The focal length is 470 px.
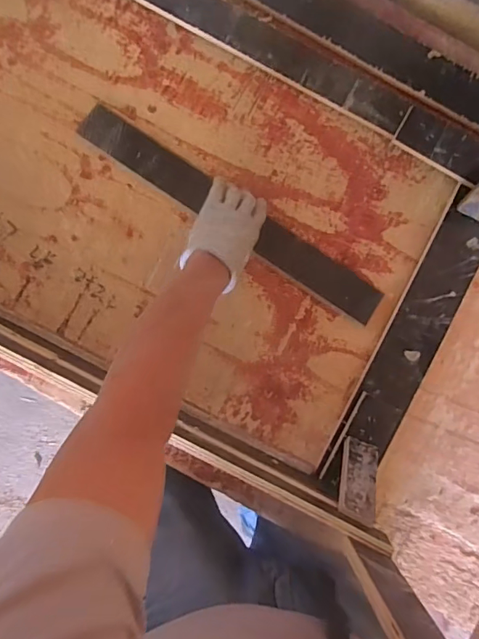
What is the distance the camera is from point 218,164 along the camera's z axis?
710 millimetres

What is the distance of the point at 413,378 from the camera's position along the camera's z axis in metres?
0.71

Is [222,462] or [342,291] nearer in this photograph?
[222,462]

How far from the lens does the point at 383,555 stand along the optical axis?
22.72 inches

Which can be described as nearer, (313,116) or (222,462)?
(222,462)

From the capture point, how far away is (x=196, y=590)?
551mm

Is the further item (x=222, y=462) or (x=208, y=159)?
(x=208, y=159)

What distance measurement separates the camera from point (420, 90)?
70.7 centimetres

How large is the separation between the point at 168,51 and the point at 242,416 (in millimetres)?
572

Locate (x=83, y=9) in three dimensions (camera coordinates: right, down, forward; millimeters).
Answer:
(-239, -475, 689)

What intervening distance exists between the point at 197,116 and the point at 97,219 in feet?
0.73

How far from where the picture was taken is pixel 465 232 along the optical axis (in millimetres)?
709

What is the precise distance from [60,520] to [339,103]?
0.68 m

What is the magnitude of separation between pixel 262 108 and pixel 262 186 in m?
0.12

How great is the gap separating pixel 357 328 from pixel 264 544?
0.43 meters

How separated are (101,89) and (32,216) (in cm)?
22.1

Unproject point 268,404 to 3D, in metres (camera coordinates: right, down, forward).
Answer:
(0.044, 0.131, 0.725)

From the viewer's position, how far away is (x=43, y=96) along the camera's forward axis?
0.69m

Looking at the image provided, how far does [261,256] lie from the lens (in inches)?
27.99

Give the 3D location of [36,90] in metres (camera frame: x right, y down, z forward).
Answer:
(-0.311, -0.350, 0.692)

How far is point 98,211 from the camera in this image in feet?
2.30
